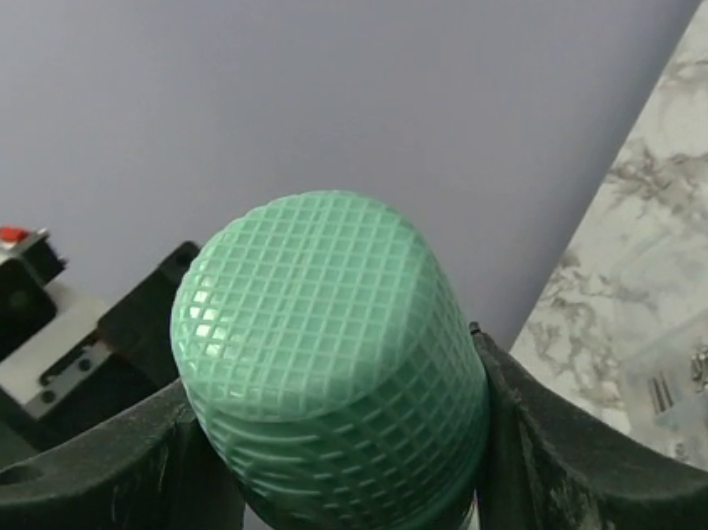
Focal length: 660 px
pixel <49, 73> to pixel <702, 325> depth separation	0.090 metres
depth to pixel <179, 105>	0.695 metres
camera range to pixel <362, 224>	0.089 metres
